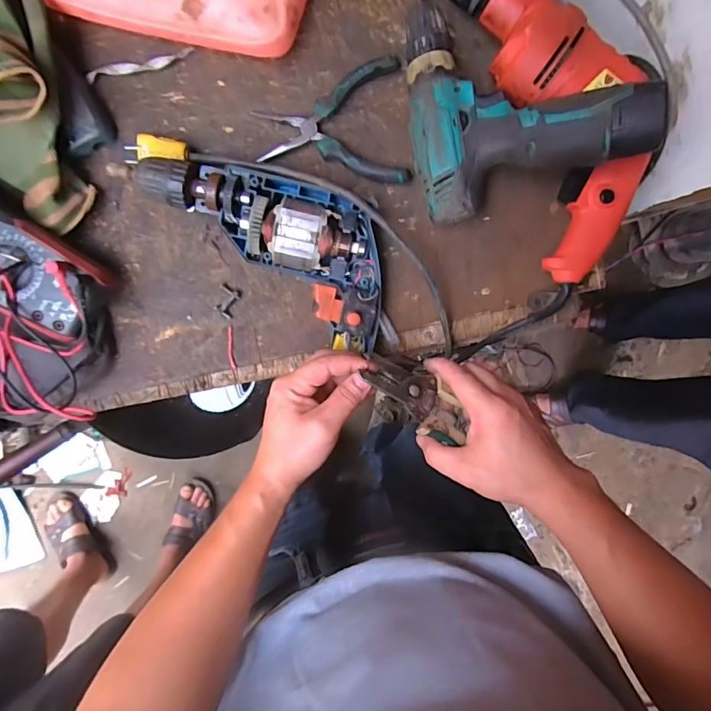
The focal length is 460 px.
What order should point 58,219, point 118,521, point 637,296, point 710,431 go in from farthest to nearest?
point 118,521, point 637,296, point 710,431, point 58,219

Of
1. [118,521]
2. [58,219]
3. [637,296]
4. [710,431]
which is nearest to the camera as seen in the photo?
[58,219]

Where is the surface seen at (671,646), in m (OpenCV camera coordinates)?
(0.216, 0.199, 0.314)

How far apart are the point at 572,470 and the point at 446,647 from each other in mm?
163

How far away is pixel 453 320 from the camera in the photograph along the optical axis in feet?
1.557

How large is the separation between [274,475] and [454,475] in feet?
0.480

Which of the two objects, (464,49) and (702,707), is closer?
(702,707)

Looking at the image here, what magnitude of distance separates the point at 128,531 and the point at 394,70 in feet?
4.361

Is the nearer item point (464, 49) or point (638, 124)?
point (638, 124)

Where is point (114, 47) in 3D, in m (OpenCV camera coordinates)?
(-0.223, -0.285, 0.424)

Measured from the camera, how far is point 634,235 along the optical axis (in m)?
1.208

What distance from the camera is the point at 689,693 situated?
31.0 cm

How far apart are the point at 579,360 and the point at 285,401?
113.8cm

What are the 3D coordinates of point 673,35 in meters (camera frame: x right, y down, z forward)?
(0.285, -0.287, 0.411)

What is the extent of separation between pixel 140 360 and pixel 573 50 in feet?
1.575

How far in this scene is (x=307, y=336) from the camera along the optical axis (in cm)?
46.5

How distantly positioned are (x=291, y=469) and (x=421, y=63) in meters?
0.367

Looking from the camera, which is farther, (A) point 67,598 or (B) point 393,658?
(A) point 67,598

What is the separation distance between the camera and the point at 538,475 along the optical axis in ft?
1.139

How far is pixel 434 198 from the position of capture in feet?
1.368

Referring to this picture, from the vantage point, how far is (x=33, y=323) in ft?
1.326

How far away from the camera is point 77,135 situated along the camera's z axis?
40.6cm

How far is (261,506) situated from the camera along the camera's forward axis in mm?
362
